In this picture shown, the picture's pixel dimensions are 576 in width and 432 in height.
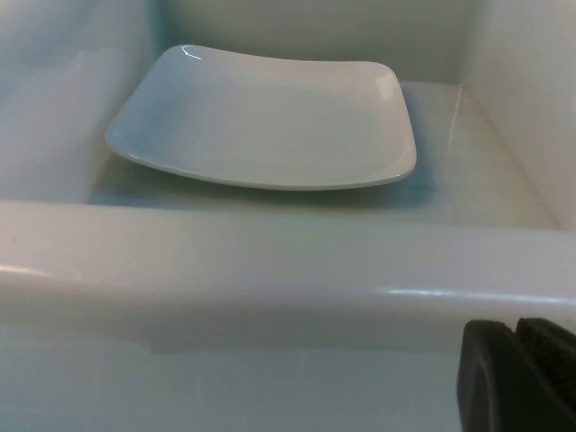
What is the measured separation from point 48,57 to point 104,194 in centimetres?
9.8

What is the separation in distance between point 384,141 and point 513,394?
0.367m

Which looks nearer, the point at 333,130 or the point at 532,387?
the point at 532,387

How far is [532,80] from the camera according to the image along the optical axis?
451 millimetres

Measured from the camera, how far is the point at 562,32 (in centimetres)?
41.7

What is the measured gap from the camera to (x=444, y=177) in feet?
1.432

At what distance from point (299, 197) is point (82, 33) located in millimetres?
187

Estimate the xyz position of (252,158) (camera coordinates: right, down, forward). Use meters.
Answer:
(-0.027, -0.044, 0.415)

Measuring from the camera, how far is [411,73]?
591 mm

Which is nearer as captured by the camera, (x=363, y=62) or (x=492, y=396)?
(x=492, y=396)

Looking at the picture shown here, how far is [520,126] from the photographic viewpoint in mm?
462

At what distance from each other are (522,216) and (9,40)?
1.143 ft

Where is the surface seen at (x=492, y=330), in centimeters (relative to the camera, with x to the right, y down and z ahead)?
(4.0, 2.3, 10.7)

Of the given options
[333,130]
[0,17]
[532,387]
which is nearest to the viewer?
[532,387]

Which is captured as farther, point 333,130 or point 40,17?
point 333,130

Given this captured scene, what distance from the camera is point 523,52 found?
0.473 metres

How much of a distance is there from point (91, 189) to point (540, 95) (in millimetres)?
354

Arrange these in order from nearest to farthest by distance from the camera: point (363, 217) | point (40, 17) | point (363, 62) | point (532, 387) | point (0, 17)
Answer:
point (532, 387)
point (0, 17)
point (40, 17)
point (363, 217)
point (363, 62)

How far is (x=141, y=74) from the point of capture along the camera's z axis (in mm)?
508

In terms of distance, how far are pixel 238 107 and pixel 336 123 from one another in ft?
0.291

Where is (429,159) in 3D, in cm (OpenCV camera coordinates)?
(12.0, -4.8, 45.9)

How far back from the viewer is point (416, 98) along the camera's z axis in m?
0.562

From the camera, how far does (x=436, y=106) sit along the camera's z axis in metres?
0.549
